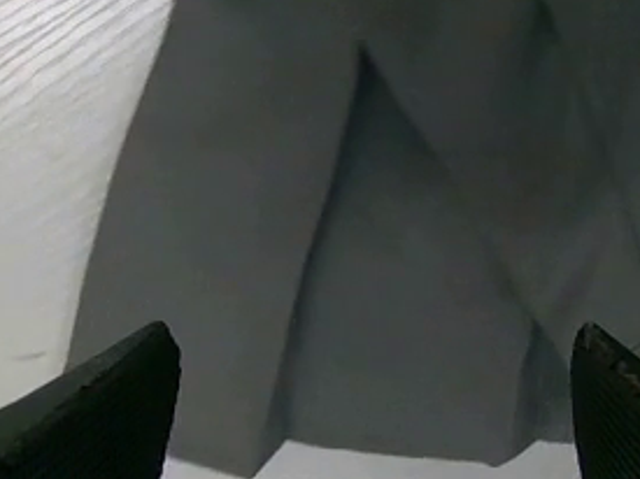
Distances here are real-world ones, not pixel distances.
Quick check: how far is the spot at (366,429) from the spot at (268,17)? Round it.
around 5 in
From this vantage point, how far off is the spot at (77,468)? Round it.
around 4 in
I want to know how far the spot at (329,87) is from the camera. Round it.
around 10 in
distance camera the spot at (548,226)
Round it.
around 10 in
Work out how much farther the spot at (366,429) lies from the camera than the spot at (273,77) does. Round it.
around 2 in
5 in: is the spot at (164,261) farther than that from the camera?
yes
